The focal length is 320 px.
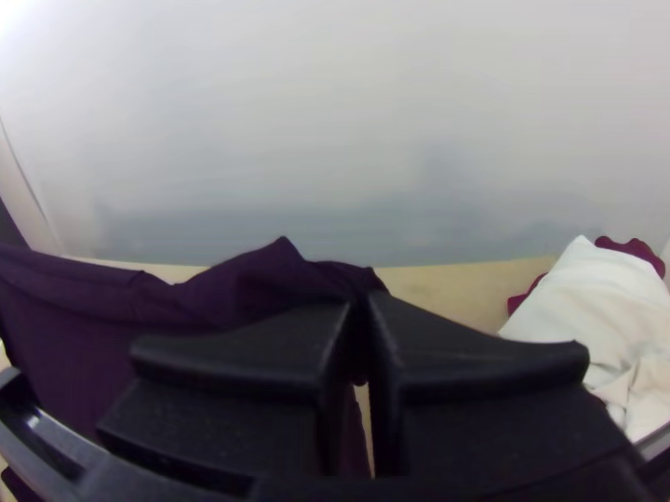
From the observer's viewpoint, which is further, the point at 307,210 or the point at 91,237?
the point at 91,237

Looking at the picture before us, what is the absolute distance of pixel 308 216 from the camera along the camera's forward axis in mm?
556

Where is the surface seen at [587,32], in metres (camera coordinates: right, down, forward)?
(0.343, -0.290, 0.252)

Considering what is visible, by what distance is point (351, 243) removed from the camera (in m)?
0.579

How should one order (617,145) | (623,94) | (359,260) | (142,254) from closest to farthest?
(623,94) → (617,145) → (359,260) → (142,254)

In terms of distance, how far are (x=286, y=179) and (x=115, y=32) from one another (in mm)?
431

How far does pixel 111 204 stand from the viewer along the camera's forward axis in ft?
2.107

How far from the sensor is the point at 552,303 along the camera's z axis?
258mm

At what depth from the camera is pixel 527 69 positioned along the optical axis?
0.320 meters

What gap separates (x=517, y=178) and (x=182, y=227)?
651 mm

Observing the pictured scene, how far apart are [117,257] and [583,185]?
112.8cm

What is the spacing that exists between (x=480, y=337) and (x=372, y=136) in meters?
0.426

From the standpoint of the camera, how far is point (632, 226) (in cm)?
43.7

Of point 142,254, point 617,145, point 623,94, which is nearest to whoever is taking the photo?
point 623,94

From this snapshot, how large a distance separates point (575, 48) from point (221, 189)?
0.624 meters

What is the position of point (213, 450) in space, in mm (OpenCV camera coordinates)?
(-15, 25, 32)

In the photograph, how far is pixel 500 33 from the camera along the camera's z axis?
298mm

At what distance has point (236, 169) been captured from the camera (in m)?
0.516

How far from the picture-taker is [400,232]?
1.786 ft

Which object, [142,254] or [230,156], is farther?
[142,254]

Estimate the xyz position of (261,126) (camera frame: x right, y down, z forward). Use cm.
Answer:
(-11.5, -18.7, 45.6)

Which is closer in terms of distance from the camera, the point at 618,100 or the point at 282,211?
the point at 618,100

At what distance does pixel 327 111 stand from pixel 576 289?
0.389m
